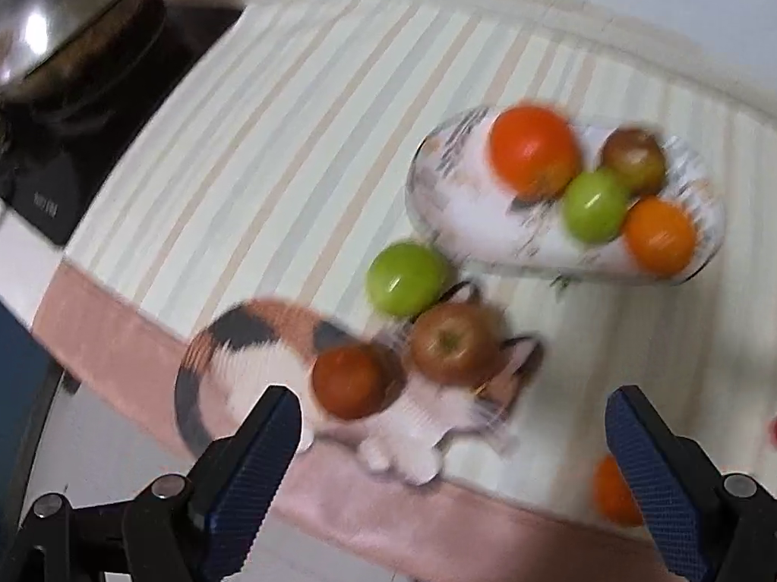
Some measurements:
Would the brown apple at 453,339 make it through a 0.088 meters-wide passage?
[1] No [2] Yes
[2] Yes

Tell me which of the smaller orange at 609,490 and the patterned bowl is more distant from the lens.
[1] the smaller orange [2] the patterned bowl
[2] the patterned bowl

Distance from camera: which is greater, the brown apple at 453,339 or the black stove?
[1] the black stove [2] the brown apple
[1] the black stove

